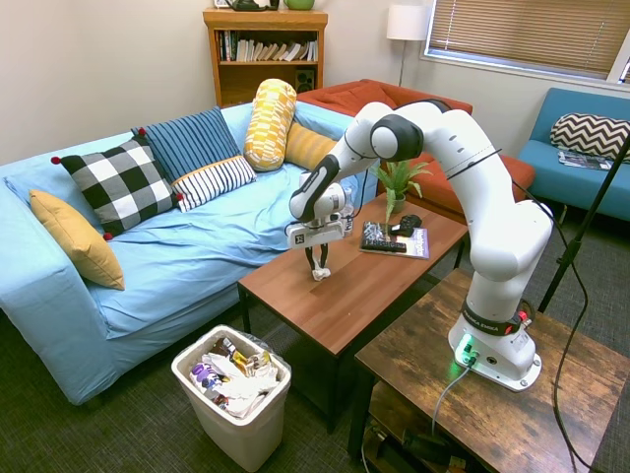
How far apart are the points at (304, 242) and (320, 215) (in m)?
0.18
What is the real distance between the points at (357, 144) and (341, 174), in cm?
9.6
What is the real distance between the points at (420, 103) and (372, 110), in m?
0.11
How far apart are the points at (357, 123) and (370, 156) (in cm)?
8.8
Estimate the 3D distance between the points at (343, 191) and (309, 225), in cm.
16.8
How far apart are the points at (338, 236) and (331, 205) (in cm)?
20.6
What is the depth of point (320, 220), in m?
1.28
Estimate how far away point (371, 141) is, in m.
0.95
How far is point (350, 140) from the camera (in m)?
0.99
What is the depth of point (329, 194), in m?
1.17
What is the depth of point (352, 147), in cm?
98.9
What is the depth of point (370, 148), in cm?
96.9
